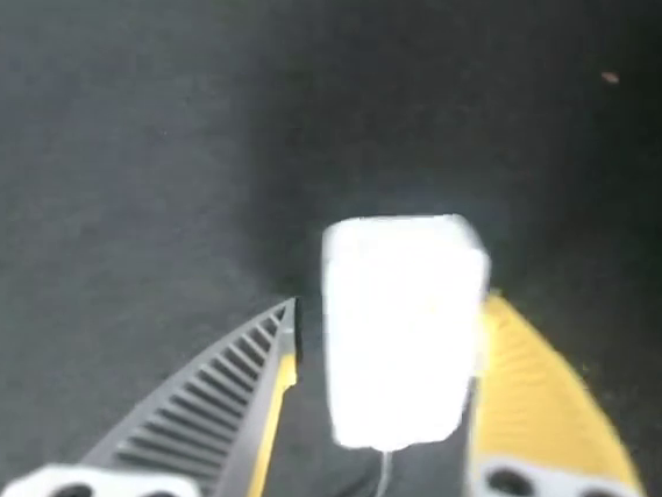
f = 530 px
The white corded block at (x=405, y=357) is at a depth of 5 in.
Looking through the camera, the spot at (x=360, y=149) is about 4 in away.
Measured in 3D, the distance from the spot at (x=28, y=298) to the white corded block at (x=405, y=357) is 3 in.
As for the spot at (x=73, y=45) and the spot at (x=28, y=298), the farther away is the spot at (x=28, y=298).
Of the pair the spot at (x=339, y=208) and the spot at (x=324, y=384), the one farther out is the spot at (x=324, y=384).
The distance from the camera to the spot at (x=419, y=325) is 4 in.
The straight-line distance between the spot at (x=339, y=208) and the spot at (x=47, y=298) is 3 in.
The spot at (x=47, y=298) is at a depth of 5 in.
